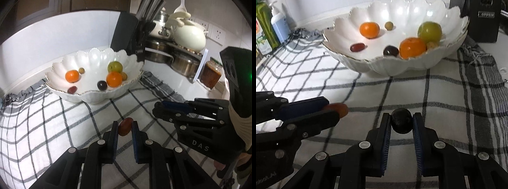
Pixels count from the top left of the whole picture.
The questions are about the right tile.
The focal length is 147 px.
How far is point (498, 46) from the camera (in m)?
0.283
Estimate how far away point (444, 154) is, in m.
0.070
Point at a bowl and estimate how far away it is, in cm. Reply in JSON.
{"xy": [399, 12], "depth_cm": 36.5}
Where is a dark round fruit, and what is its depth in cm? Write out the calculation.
Position in the image: (401, 120)
Edge pixels: (401, 107), (401, 134)
Size in the image = 134 - 107 = 27 px
Real size ≈ 2.3 cm
Distance from the camera = focal length × real size / size in the image = 147 × 2.3 / 27 = 12.5 cm
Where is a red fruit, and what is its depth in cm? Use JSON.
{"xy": [339, 108], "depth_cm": 12.9}
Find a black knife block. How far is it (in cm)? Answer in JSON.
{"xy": [486, 9], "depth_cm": 24.5}
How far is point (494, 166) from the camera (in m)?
0.055
